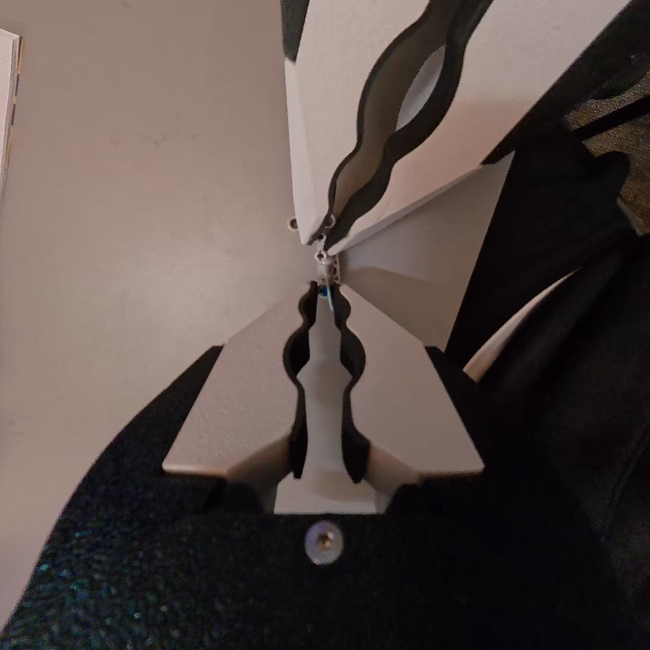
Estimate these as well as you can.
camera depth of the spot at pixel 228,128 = 153 mm
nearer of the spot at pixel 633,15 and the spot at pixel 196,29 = The spot at pixel 633,15
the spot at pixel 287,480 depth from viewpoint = 198 mm
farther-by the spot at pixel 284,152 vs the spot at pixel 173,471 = 92 mm
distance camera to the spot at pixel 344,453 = 83 mm
